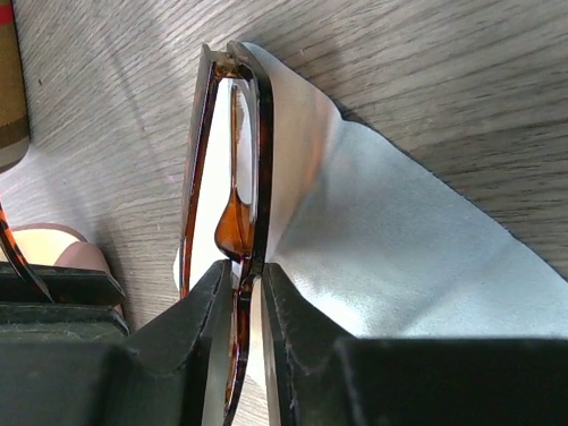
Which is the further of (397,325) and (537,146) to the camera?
(397,325)

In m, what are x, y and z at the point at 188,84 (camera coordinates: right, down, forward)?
(-0.034, -0.046, 0.157)

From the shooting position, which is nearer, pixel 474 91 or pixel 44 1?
pixel 474 91

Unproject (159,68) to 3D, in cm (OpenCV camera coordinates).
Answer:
(-4.7, -5.4, 16.5)

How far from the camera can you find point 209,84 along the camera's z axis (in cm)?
12.1

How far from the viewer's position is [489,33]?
0.090 meters

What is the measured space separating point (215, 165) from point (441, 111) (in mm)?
80

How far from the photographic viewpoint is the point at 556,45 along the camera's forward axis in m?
0.084

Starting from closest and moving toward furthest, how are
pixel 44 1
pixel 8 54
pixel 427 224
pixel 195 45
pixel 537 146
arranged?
pixel 537 146
pixel 427 224
pixel 195 45
pixel 44 1
pixel 8 54

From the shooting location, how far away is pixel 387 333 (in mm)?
138

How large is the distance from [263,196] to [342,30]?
4.6 cm

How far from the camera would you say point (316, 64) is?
11.9cm

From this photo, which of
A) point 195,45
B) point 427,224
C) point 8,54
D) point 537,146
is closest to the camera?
point 537,146

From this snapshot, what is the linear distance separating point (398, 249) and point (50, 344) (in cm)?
10.3

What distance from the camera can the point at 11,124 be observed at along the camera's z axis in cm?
26.2

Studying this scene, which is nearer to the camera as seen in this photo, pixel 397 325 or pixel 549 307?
pixel 549 307

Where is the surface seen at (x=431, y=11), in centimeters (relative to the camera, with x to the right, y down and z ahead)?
(3.1, -4.2, 9.6)

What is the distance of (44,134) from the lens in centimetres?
26.6

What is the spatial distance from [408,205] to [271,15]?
2.50 inches

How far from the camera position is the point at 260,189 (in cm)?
11.7

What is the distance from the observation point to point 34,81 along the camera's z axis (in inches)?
9.72

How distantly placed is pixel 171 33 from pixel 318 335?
11.9cm

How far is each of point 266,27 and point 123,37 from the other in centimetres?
7.8
